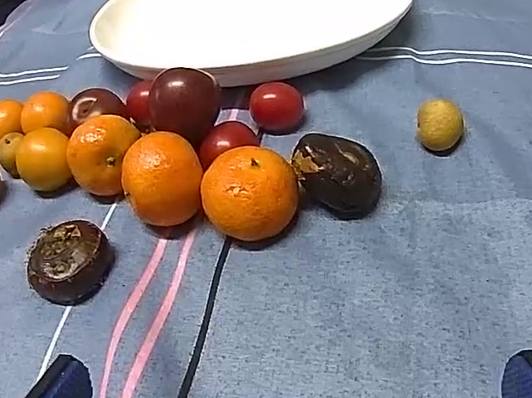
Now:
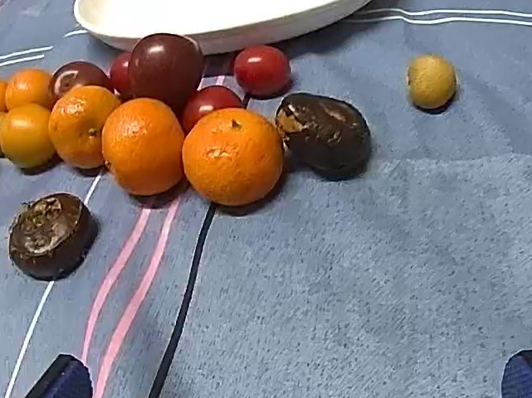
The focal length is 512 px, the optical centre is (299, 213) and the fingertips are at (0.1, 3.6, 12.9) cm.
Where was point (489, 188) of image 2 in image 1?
[492, 231]
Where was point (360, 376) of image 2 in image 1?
out of view
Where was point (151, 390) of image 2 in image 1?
out of view
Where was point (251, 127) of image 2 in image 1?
[269, 166]
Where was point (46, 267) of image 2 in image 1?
[64, 292]
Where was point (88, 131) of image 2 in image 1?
[106, 160]
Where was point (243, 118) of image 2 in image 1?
[262, 157]
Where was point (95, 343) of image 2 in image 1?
[116, 369]
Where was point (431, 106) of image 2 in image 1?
[439, 148]
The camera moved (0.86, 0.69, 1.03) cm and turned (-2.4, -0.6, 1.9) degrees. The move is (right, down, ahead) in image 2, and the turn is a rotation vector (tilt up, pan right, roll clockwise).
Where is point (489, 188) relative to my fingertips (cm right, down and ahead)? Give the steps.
Same point in image 1: (492, 231)
Lens distortion: too large to triangulate
Estimated depth ≈ 20.8 cm
Right of the camera ≈ 8.1 cm
Down from the camera ≈ -1.1 cm
From the fingertips = (right, down, depth) - fingertips = (8.1, -1.1, 20.8) - (0.1, 3.6, 12.9) = (8.0, -4.7, 7.9) cm
Between the fingers? no
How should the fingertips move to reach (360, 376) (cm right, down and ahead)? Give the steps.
Same point in image 1: out of view, so can't triangulate
Estimated depth ≈ 16.2 cm
Right of the camera ≈ 2.0 cm
Down from the camera ≈ 5.4 cm
From the fingertips = (right, down, depth) - fingertips = (2.0, 5.4, 16.2) - (0.1, 3.6, 12.9) = (1.9, 1.8, 3.3) cm
Between the fingers? no
